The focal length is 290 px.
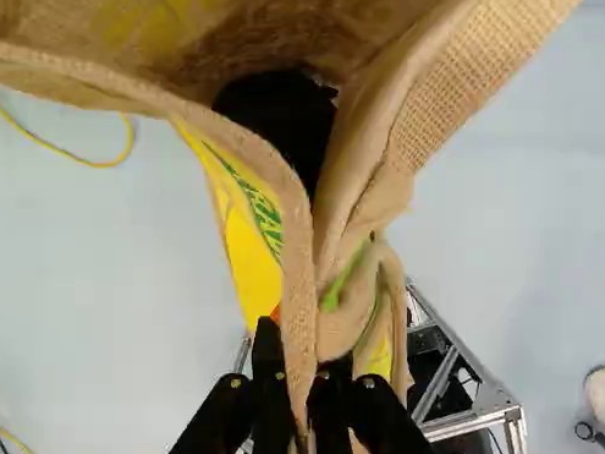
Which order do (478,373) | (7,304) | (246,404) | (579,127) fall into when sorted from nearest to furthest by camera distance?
1. (246,404)
2. (478,373)
3. (579,127)
4. (7,304)

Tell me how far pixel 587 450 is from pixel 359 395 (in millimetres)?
1700

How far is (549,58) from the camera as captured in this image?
0.789 m

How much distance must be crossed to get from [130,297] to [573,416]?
5.552 ft

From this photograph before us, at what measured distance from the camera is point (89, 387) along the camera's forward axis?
1.024 metres

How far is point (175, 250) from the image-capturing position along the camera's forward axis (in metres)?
0.910

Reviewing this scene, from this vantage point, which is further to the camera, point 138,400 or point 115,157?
point 138,400

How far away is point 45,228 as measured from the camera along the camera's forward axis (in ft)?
2.936

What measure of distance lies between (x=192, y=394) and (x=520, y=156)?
132.5cm

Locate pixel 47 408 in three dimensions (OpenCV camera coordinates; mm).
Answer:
(-1010, 710, 1047)

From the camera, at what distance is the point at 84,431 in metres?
1.067

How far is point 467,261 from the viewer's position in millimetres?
907

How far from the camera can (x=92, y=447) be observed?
3.559 ft

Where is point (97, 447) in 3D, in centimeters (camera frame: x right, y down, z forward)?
(-85.0, 90.5, 108.5)

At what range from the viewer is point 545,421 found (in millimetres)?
1029

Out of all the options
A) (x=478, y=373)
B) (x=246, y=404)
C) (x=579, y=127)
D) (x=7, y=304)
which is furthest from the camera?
(x=7, y=304)

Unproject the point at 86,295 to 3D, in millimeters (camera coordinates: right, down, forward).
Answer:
(-726, 229, 945)

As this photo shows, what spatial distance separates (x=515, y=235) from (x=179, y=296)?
3.526 ft

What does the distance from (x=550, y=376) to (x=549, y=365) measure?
0.051 metres

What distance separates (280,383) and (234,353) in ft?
3.235

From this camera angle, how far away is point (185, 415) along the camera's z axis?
1.045 m

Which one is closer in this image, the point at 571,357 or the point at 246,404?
the point at 246,404
